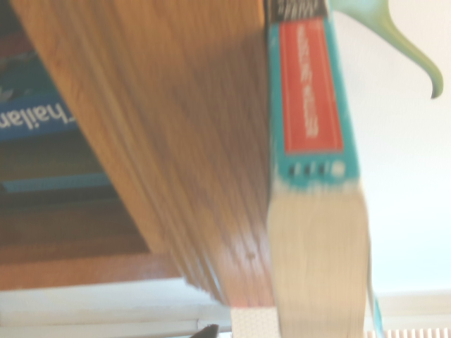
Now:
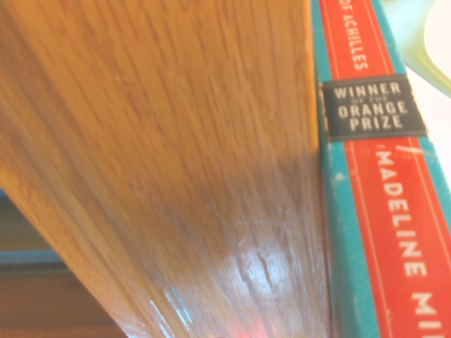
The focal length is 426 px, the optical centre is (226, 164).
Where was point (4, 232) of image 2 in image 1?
[39, 167]
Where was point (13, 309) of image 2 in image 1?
[44, 233]
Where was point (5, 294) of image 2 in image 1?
[38, 222]
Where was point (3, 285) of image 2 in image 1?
[35, 216]
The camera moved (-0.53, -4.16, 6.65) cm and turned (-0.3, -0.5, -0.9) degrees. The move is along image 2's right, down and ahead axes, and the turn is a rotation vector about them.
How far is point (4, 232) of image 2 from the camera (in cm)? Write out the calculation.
Same point in image 1: (39, 167)
Lens distortion: small
Without the rotation = (39, 167) rotated by (0.3, 0.5, 0.9) degrees = (43, 162)
Shift in y = 162 - 232 = -70 px
Pixels from centre = 162 - 164 = -2 px
Depth = (focal length * move down - pixels from centre * move ahead) / shift = (426 * (-4.16) - (-2) * 6.65) / (-70) = (-1772.16 - (-13.3)) / (-70) = -1758.86 / (-70) = 25.1 cm
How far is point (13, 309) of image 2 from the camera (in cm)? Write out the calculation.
Same point in image 1: (44, 233)
Lens distortion: small
Without the rotation = (44, 233) rotated by (0.3, 0.5, 0.9) degrees = (47, 228)
Shift in y = 228 - 309 = -81 px
Pixels from centre = 228 - 164 = 64 px
Depth = (focal length * move down - pixels from centre * move ahead) / shift = (426 * (-4.16) - 64 * 6.65) / (-81) = (-1772.16 - 425.6) / (-81) = -2197.76 / (-81) = 27.1 cm
